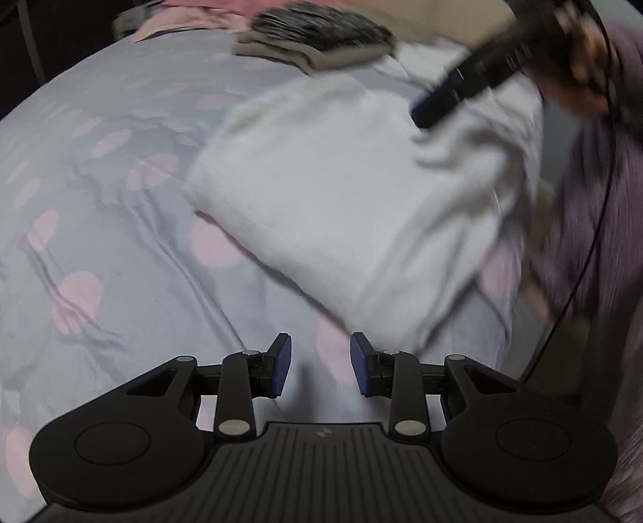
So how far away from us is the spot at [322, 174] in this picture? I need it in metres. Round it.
Roughly 0.22 metres from the viewpoint.
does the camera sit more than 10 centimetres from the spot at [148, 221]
yes
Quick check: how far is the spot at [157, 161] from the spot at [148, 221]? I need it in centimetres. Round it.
I get 11 centimetres.
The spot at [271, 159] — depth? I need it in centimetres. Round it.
About 23 centimetres.
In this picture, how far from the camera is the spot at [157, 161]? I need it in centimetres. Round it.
The depth is 31 centimetres.
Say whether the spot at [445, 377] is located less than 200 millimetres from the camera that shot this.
yes
